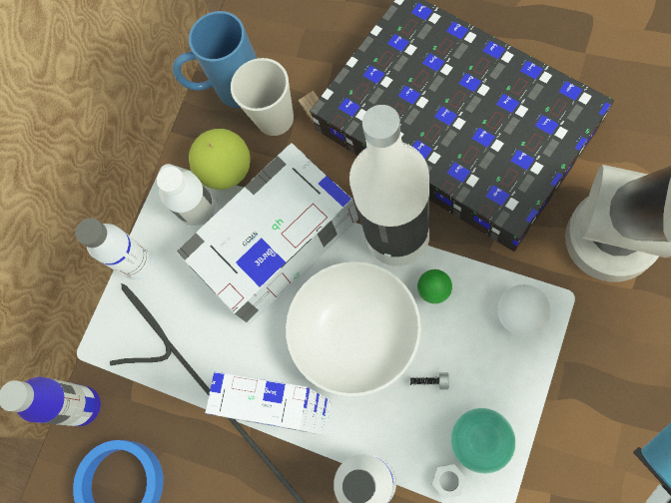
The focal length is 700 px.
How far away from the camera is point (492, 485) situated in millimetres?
751

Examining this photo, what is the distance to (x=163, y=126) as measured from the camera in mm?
1536

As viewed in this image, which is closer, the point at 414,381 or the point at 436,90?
the point at 414,381

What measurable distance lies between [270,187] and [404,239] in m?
0.17

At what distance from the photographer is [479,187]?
0.79 meters

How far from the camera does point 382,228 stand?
699mm

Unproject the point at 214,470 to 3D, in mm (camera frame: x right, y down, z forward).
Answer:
(-137, 248, 794)

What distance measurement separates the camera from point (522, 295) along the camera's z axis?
29.51 inches

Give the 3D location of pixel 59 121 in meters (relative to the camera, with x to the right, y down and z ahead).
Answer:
(-0.468, -0.221, 1.189)

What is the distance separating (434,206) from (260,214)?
0.21 metres

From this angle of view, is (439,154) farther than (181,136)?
No

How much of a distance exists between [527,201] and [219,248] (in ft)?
1.15

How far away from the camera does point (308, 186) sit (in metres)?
0.80

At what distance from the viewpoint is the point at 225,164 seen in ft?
2.73

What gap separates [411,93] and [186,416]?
465mm

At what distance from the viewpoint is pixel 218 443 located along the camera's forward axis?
0.80m
